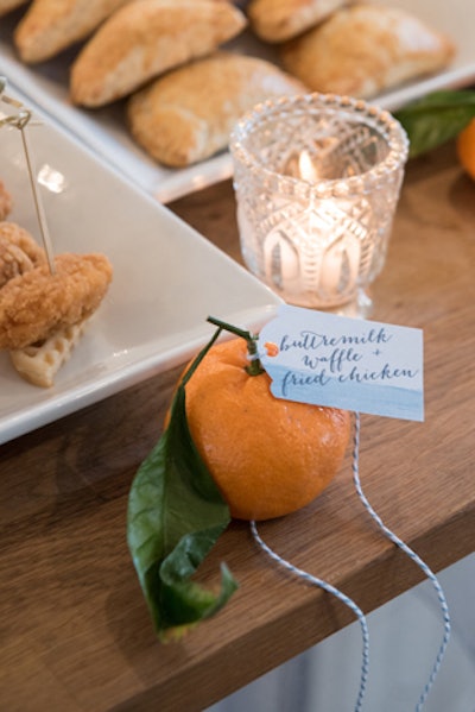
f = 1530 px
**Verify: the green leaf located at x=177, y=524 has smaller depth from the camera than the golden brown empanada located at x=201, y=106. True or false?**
true

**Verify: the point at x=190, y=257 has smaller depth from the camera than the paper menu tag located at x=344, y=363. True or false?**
false

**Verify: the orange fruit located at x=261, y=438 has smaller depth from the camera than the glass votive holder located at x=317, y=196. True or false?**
true

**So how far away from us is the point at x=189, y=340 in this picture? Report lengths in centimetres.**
53.8 centimetres

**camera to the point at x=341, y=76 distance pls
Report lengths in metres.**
0.724 metres

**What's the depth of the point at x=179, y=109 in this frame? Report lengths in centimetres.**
69.1 centimetres

